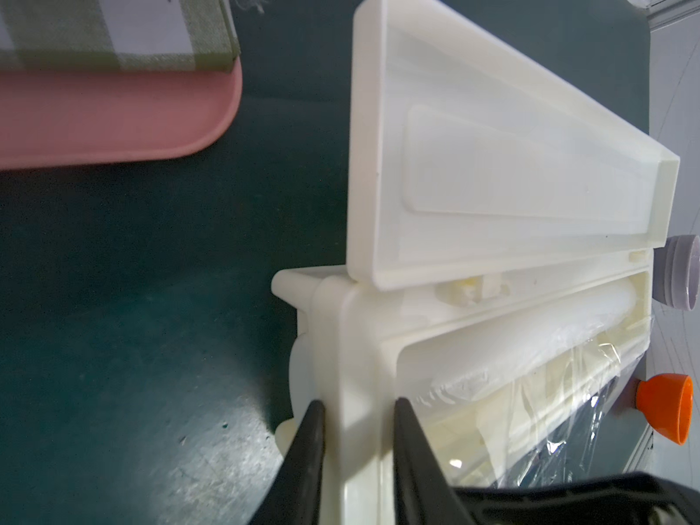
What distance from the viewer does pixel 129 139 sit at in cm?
10.8

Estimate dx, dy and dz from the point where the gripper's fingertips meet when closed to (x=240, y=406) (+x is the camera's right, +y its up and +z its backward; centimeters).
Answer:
(-5.5, -1.6, -4.7)

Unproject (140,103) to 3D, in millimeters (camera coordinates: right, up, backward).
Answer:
(-77, 55, -110)

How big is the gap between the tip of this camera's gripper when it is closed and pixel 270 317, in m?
0.07

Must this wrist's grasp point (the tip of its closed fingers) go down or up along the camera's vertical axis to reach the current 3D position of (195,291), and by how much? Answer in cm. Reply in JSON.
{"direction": "up", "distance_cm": 3.7}

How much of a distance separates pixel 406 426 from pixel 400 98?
0.275 feet

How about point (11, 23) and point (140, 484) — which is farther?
point (140, 484)

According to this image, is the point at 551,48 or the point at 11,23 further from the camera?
the point at 551,48

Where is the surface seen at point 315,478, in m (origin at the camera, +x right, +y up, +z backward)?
(-0.007, -0.042, -0.062)

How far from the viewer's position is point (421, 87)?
0.09 metres

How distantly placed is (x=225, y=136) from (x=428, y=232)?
9.8cm

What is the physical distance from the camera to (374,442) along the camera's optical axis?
7.6 cm

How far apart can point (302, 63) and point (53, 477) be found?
0.620 ft

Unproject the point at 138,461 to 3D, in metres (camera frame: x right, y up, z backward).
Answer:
(-0.085, -0.075, -0.123)

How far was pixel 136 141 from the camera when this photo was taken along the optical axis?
110 mm

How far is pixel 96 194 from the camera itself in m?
0.11

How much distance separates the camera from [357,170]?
3.12 inches

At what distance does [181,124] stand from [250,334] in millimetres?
89

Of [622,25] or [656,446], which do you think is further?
[656,446]

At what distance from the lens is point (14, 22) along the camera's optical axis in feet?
0.28

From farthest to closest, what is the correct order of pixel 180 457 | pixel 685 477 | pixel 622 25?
pixel 685 477, pixel 622 25, pixel 180 457

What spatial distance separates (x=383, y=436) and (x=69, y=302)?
11.7cm

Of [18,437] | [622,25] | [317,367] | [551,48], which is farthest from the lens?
[622,25]

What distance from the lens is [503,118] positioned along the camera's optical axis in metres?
0.11

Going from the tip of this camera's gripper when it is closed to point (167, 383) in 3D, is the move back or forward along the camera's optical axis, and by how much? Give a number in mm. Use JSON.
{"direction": "forward", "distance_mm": 30}

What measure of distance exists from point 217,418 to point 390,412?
9.3 cm

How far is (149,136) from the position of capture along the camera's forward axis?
0.367 ft
